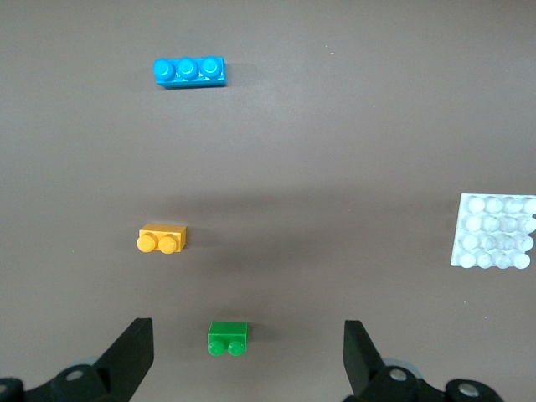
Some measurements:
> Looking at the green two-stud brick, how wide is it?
roughly 6.3 centimeters
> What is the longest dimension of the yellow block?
roughly 6.8 centimeters
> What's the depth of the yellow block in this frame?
roughly 47.7 centimeters
